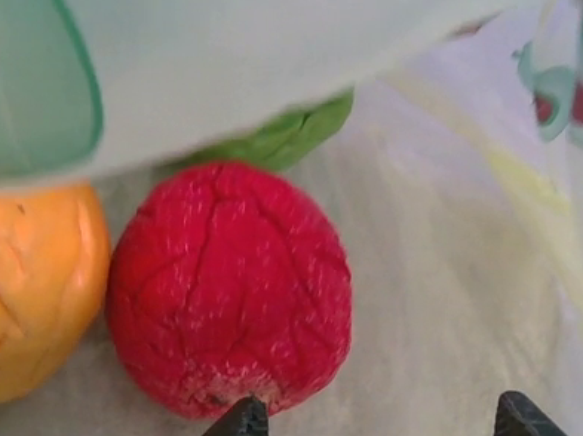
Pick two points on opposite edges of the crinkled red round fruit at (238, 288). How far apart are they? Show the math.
True size ~ 6.0 cm
Endpoints: (107, 296), (350, 282)
Size in pixels = sqrt((350 - 107)**2 + (296 - 282)**2) = 243 px
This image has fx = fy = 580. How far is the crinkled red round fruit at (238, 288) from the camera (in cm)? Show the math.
Distance from the camera = focal length * true size / size in pixels = 580 * 6.0 / 243 = 14.3 cm
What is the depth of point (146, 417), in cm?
16.0
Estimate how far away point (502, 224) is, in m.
0.301
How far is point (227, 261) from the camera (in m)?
0.133
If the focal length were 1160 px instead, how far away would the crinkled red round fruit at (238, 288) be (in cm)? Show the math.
Distance from the camera = focal length * true size / size in pixels = 1160 * 6.0 / 243 = 28.6 cm
